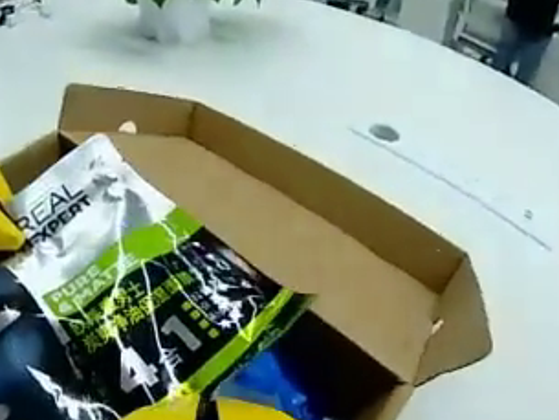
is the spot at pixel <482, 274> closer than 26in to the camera yep
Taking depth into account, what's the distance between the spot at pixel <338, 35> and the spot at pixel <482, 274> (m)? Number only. 0.637
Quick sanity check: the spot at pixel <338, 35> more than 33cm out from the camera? yep
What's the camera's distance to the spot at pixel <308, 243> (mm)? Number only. 282
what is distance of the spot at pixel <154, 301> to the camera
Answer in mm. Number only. 138
